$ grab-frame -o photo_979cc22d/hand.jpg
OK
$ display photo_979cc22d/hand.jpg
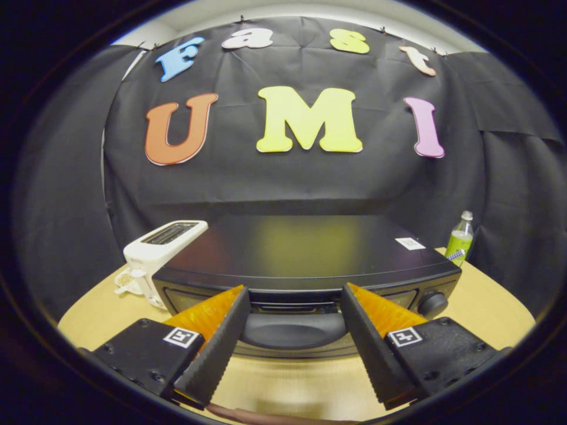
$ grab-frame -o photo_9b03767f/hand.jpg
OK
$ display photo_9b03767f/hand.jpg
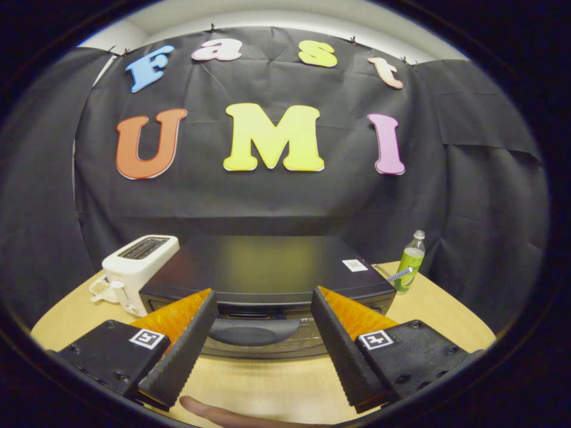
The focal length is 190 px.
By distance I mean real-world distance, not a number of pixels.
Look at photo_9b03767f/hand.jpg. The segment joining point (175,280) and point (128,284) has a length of 15.9 cm.
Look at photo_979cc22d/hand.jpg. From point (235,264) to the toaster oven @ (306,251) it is 7.9 cm.
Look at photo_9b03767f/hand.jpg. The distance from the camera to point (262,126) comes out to 58.3 cm.
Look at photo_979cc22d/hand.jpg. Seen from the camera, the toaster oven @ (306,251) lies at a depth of 20.7 cm.
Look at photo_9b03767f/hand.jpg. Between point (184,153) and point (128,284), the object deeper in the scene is point (184,153).
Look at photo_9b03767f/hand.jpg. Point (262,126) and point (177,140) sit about 29.7 cm from each other.
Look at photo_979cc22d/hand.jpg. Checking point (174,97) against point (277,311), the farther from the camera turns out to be point (174,97).
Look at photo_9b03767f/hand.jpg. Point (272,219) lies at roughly 60.5 cm from the camera.
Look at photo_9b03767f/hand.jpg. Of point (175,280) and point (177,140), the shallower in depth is point (175,280).
